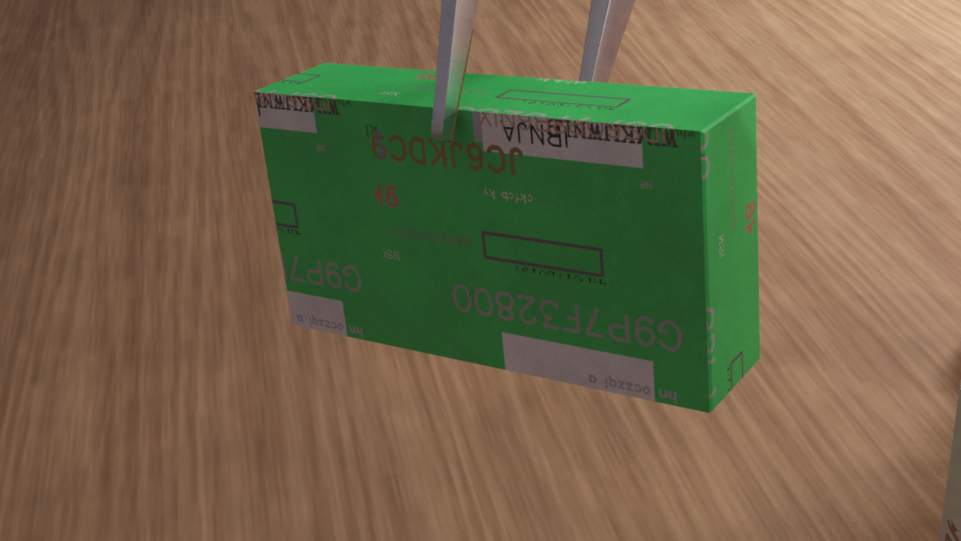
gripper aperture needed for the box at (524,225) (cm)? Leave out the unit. 10
